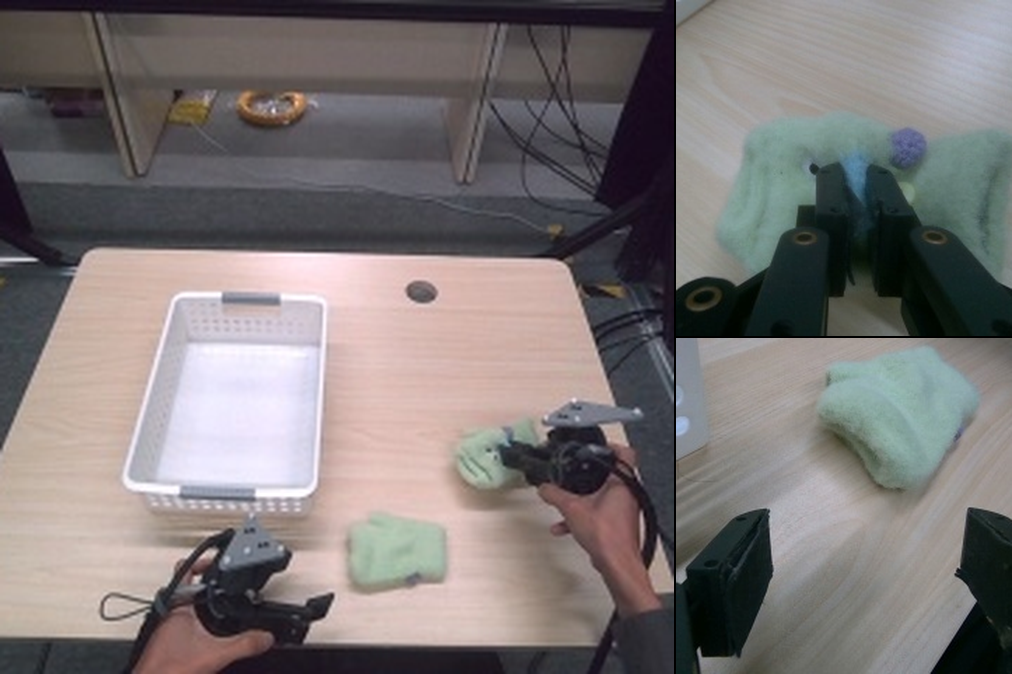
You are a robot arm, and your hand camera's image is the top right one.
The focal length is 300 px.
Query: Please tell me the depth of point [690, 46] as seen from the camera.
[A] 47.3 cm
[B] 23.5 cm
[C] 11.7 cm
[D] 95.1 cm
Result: B
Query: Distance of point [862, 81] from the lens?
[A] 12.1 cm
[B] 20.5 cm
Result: B
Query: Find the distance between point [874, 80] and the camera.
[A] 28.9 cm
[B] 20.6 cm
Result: B
